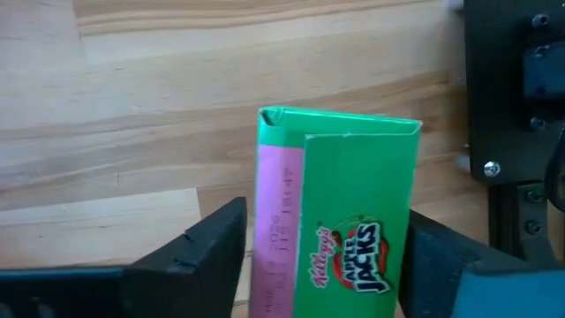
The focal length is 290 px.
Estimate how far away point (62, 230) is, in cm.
20.5
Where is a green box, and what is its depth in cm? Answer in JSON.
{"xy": [354, 220], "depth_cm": 6.9}
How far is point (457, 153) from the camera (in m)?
0.188
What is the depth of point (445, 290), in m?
0.065
